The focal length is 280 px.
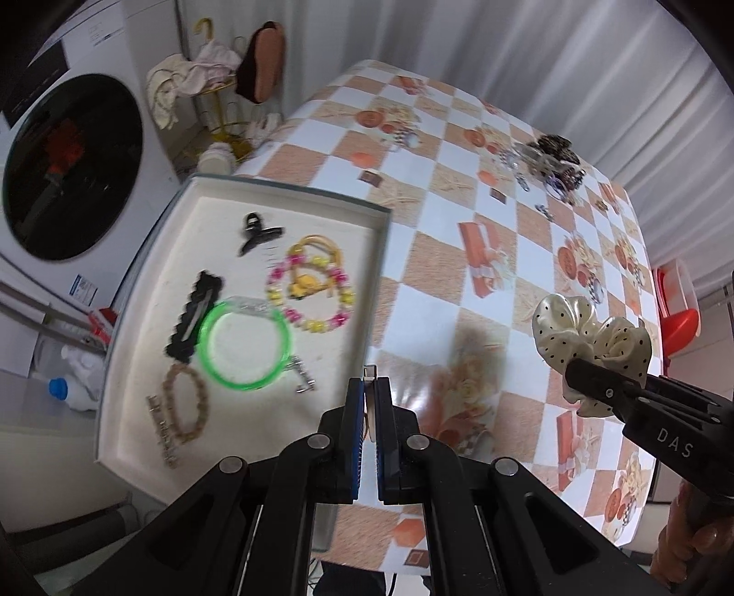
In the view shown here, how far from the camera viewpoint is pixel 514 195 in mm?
350

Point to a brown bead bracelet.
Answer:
(186,401)

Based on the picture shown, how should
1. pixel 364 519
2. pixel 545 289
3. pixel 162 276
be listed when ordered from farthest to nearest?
pixel 545 289 > pixel 162 276 > pixel 364 519

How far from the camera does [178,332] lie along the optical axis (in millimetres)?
203

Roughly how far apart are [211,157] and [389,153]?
665 millimetres

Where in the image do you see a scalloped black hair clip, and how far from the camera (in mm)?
(195, 317), 210 mm

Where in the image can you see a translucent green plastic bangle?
(246,349)

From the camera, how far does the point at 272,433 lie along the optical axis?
0.659 feet

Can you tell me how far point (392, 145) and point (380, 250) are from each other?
0.185 meters

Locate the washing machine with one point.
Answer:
(69, 170)

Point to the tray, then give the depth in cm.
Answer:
(376,257), 26.6 cm

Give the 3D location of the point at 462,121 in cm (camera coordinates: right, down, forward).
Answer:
(16.3, -34.1, 40.0)

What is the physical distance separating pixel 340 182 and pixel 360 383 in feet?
0.833

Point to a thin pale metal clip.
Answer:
[369,372]

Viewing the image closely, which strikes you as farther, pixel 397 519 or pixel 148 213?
pixel 148 213

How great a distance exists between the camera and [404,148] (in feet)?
1.105

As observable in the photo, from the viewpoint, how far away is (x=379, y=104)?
14.52 inches

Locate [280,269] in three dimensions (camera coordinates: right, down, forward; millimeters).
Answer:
(-78, -37, 234)

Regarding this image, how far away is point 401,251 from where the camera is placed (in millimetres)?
281

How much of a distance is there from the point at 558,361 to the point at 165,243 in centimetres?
34.8

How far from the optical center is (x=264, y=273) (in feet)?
0.786

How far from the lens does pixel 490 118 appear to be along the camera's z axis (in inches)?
16.89

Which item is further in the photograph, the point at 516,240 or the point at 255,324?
the point at 516,240
